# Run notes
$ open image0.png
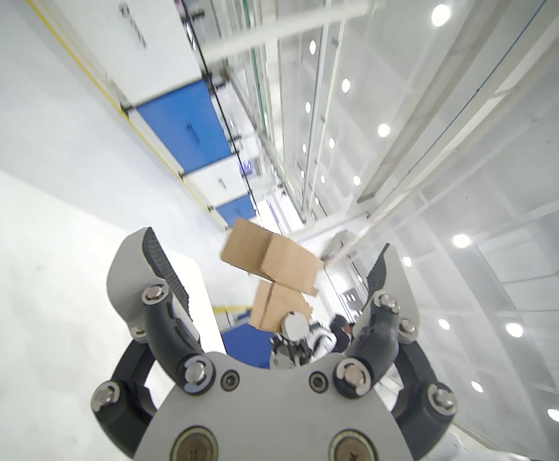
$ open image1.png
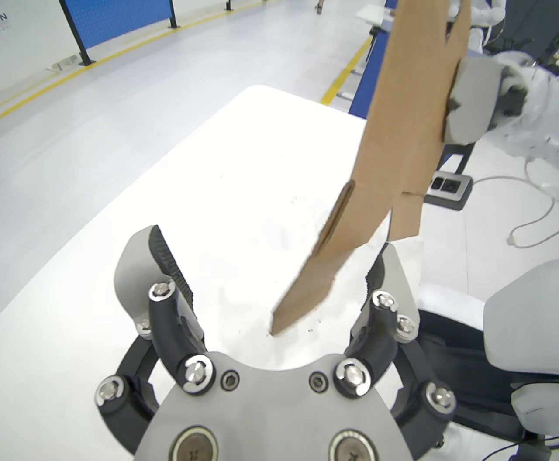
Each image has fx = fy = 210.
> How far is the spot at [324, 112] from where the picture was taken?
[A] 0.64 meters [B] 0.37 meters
A
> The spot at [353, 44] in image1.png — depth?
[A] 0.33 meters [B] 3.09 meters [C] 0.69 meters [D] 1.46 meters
B
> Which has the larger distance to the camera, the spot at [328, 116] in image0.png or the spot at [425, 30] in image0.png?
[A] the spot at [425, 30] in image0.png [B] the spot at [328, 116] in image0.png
B
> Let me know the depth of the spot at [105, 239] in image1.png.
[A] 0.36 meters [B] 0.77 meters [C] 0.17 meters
A
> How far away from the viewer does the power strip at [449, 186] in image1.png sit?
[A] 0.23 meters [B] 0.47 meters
A
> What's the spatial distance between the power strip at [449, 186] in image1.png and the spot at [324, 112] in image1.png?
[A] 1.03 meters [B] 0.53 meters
B
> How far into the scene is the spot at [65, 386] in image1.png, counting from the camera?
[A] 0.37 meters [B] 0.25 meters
B
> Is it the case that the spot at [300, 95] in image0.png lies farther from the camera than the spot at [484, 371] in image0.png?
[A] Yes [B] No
A
